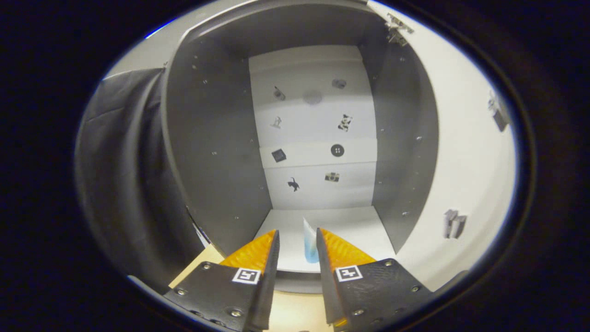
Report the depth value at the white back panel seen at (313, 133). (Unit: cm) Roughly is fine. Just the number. 43
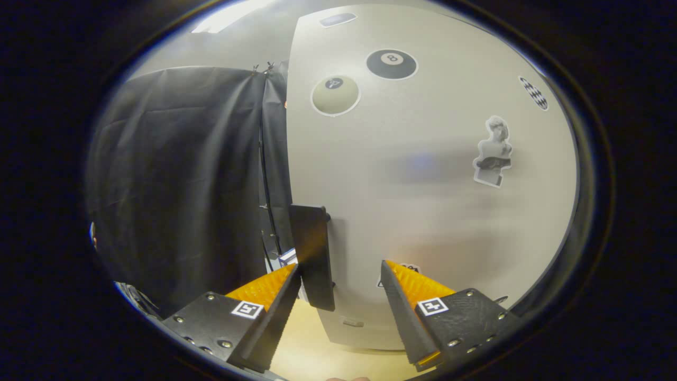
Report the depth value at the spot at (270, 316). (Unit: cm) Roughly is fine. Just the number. 6
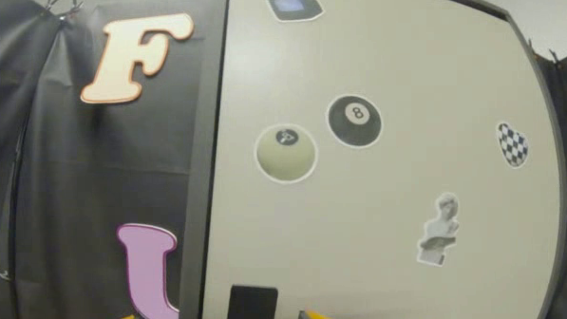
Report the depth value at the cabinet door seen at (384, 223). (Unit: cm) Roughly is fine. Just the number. 22
